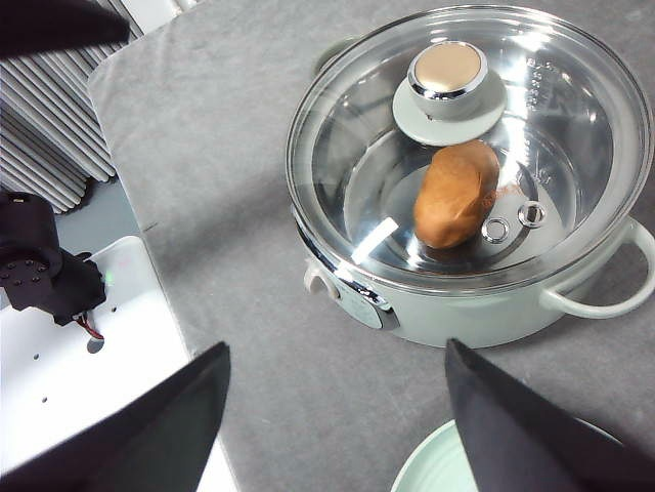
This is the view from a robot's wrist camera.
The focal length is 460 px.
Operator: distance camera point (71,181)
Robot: 1600 millimeters
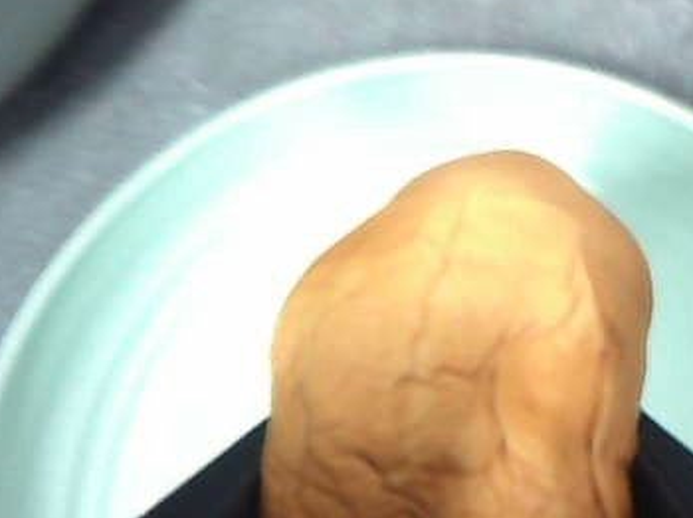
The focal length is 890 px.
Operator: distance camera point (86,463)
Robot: 214 millimeters
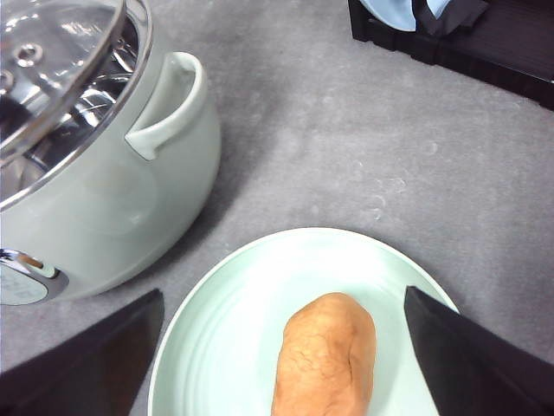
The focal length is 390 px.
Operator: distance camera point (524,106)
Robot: 314 millimeters
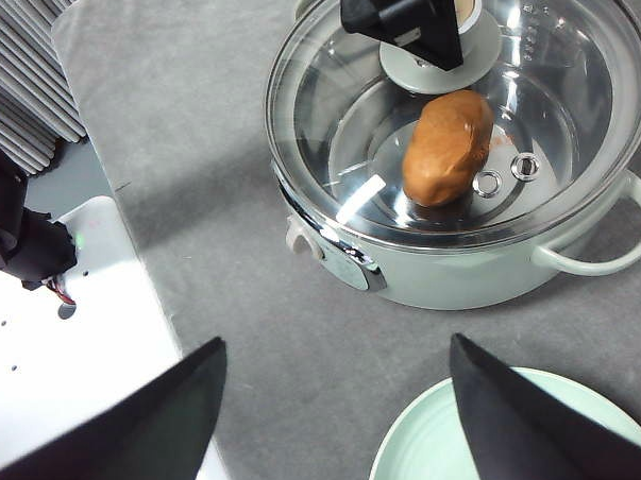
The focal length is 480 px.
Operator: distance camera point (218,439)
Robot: 391 millimeters
